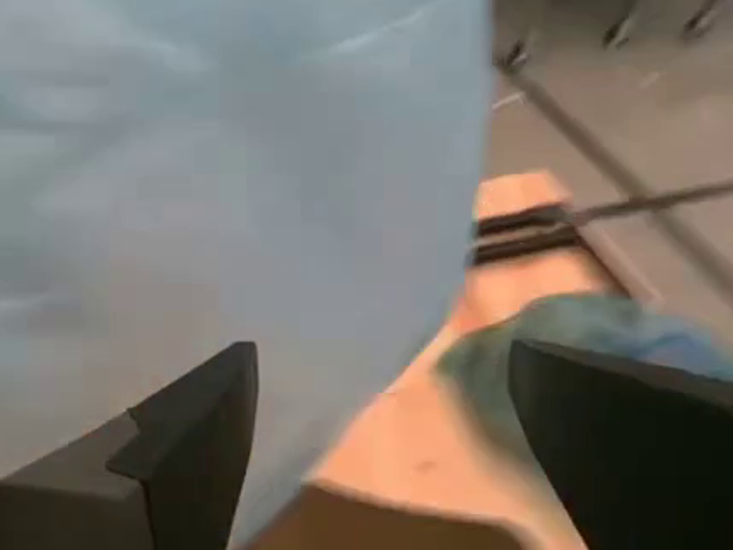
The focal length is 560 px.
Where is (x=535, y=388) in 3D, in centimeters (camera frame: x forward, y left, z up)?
(9.7, -2.9, -1.9)

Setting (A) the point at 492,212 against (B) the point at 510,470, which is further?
(A) the point at 492,212

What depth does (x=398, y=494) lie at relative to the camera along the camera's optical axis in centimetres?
57.5

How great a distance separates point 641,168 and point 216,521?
2522mm

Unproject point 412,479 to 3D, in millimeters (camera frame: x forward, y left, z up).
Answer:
(587, -47, -214)

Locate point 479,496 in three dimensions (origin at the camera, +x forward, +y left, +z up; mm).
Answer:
(572, -114, -225)

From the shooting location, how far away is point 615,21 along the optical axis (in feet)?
10.35

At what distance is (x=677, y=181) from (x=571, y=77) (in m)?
0.90

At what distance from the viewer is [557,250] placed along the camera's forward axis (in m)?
0.82

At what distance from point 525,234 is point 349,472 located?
44.4 cm

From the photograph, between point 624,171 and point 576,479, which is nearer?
point 576,479

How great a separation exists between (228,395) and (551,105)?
284.4 centimetres

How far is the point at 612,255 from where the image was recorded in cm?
79.6

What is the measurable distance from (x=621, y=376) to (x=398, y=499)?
0.54 m

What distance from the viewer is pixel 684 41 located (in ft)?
10.06

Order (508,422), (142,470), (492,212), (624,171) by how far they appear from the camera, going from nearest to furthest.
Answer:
1. (142,470)
2. (508,422)
3. (492,212)
4. (624,171)

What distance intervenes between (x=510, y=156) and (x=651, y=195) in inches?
22.02

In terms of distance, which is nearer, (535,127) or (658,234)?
(658,234)

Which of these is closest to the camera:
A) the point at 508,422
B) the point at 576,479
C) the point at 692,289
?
the point at 576,479

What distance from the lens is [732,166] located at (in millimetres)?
2279

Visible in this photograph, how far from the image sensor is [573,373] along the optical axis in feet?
0.29

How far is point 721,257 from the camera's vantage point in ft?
6.29

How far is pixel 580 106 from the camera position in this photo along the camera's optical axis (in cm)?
263.2
